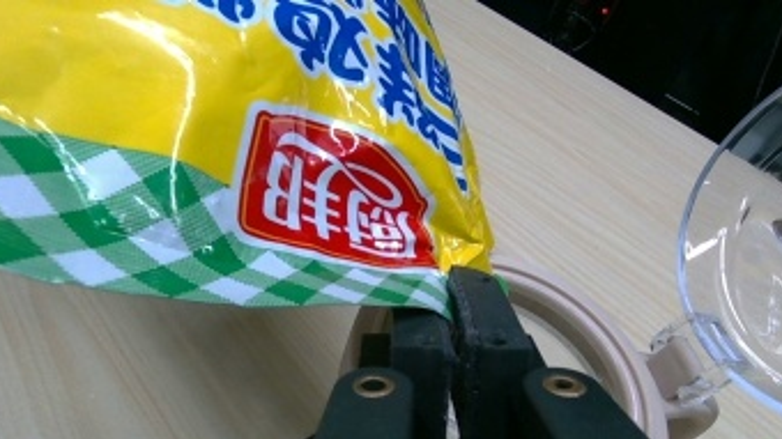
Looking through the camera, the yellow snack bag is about 0.077 m away.
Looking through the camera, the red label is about 0.090 m away.
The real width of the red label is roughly 0.023 m.
